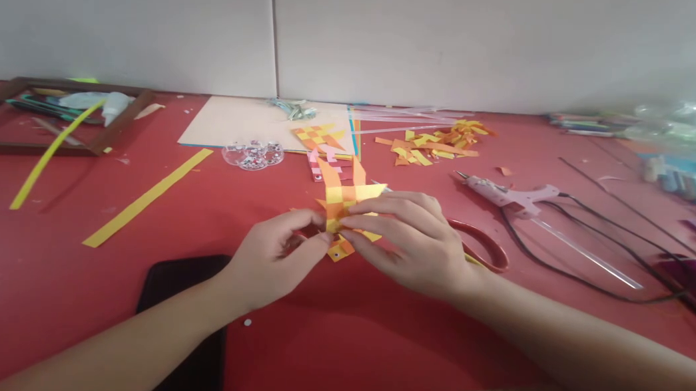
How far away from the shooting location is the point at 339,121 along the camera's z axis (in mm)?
409

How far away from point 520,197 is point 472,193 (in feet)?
0.187

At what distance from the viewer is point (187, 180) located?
0.264m

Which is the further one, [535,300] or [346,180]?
[346,180]

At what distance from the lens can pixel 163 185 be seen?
24.9 centimetres

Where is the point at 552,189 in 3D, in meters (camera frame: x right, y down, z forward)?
(0.313, -0.018, 0.387)

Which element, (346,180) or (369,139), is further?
(369,139)

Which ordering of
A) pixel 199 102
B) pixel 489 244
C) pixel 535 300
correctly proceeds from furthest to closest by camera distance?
pixel 199 102 > pixel 489 244 > pixel 535 300

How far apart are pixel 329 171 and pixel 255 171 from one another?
161 millimetres

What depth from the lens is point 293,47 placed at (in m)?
0.352

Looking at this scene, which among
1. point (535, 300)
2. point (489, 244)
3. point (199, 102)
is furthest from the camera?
point (199, 102)

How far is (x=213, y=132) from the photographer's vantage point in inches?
12.49

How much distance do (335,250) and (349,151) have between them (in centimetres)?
21.9

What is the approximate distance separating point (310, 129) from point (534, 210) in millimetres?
378

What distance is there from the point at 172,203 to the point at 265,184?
0.123 metres

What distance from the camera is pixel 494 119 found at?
0.557m

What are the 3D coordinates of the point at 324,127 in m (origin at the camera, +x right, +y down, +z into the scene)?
(-0.046, -0.175, 0.386)

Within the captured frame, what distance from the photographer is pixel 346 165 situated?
352mm

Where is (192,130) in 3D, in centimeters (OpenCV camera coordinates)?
(-27.1, -15.0, 31.2)

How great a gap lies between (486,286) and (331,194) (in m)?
0.162

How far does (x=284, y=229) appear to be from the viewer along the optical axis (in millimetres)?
175

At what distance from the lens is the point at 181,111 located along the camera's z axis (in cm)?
33.1

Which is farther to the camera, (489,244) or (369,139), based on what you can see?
(369,139)
